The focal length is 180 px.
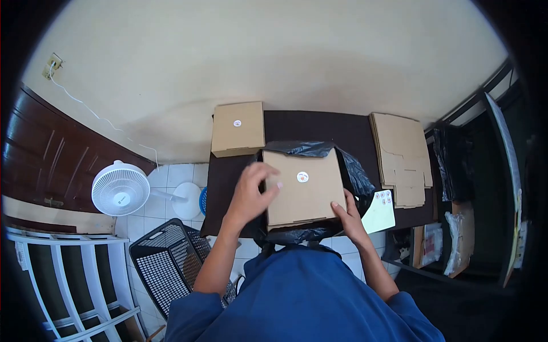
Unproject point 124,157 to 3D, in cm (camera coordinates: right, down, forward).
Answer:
(-115.5, -18.8, 101.9)

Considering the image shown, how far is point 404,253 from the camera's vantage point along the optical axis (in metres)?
1.056

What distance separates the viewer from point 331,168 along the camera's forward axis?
449mm

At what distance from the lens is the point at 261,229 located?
48.0 cm

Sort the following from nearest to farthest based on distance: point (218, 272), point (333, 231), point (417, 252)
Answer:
point (218, 272), point (333, 231), point (417, 252)

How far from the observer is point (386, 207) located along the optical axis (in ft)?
2.030

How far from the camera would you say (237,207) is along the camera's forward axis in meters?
0.351

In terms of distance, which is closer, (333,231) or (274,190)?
(274,190)

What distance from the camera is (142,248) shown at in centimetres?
67.9

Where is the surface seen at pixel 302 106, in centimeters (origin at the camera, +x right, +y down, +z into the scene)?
(13.1, -30.8, 66.3)

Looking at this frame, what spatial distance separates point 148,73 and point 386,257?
221.0cm

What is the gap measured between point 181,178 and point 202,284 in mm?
1287

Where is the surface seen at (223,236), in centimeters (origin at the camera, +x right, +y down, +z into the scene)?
(-9.8, 11.6, 34.8)

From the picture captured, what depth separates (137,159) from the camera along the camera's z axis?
114.2 cm

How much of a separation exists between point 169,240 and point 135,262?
258mm

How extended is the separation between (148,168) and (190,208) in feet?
1.872

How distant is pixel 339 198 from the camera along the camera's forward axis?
16.70 inches

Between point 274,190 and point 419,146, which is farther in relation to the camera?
point 419,146

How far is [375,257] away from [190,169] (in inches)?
58.96

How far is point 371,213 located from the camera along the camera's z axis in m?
0.632

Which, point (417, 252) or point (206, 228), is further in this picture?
point (417, 252)

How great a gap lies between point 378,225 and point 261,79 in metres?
0.800

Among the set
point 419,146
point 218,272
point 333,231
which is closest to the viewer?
point 218,272
